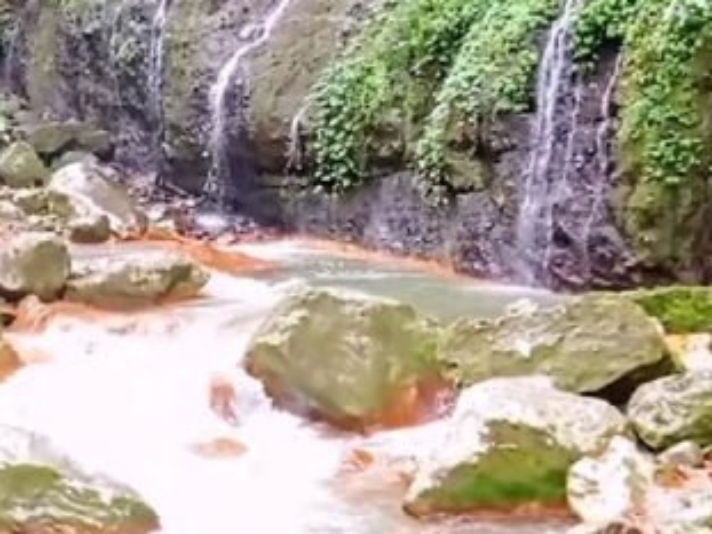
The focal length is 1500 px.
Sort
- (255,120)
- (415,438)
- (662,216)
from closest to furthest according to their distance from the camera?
(415,438)
(662,216)
(255,120)

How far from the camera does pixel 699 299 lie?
29.8 feet

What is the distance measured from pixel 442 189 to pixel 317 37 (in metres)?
2.67

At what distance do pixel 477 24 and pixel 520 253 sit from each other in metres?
1.99

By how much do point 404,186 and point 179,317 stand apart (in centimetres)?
294

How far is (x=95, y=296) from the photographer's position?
10.5 m

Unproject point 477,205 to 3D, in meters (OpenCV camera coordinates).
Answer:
(0.90, -0.47, 11.55)

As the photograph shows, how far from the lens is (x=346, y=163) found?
1286 centimetres

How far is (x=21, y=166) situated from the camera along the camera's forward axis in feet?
49.6

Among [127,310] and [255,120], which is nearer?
[127,310]

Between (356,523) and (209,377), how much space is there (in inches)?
87.3

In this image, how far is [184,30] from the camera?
48.5ft

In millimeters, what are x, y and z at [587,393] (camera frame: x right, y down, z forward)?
(1152, 636, 7696)

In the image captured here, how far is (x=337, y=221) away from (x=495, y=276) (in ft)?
7.34

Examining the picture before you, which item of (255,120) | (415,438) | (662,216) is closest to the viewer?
(415,438)

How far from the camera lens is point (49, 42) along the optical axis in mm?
16478

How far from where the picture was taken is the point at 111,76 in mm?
15581

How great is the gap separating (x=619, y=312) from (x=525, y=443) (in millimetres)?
1533

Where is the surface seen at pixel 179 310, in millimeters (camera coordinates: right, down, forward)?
(-1224, 302, 10326)

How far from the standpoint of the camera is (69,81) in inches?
638

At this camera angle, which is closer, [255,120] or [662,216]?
[662,216]

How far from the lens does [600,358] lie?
7.86 m
